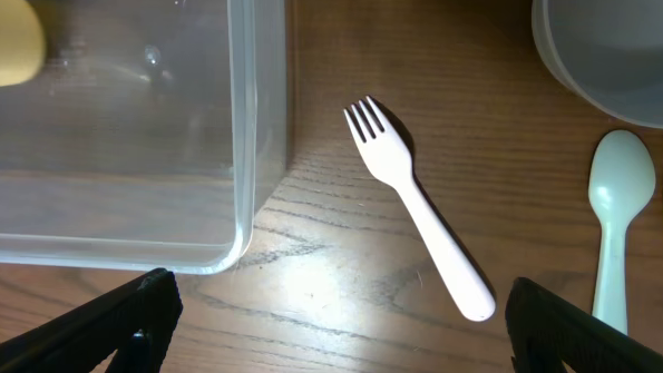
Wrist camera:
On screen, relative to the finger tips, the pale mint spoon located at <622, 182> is higher.
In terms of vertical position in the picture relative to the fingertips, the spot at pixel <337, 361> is further down.
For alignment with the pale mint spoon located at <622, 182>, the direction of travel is right.
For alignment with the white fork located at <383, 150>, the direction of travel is right.
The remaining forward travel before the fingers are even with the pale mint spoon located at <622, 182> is 11 centimetres.
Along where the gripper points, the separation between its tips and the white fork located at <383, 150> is 13 centimetres.
